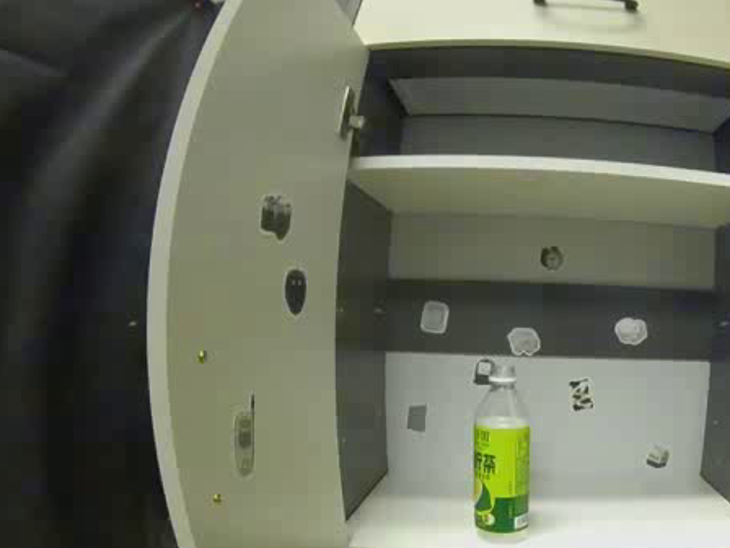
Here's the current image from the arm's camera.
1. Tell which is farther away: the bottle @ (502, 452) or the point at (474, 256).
The point at (474, 256), by depth.
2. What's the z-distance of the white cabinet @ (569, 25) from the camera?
Approximately 47.2cm.
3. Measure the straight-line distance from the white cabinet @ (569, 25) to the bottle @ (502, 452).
I get 51.5cm.
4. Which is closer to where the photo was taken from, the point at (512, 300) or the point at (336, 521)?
The point at (336, 521), I think.
